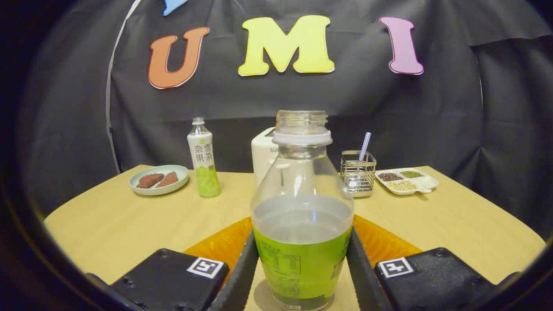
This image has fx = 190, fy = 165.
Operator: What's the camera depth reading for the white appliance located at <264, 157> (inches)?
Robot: 13.9 inches
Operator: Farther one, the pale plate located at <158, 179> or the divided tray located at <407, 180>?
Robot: The pale plate
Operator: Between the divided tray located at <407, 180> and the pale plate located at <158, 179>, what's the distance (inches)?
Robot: 29.2 inches
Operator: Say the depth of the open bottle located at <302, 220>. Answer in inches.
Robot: 3.7 inches
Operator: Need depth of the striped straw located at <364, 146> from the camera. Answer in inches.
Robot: 18.7 inches
